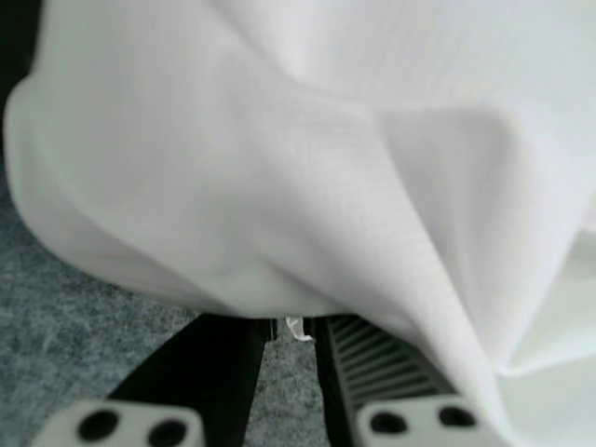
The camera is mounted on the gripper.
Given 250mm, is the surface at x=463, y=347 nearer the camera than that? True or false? True
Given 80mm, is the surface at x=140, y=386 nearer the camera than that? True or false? False
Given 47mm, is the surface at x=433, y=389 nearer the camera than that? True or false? False
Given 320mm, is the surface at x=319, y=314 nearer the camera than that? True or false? True
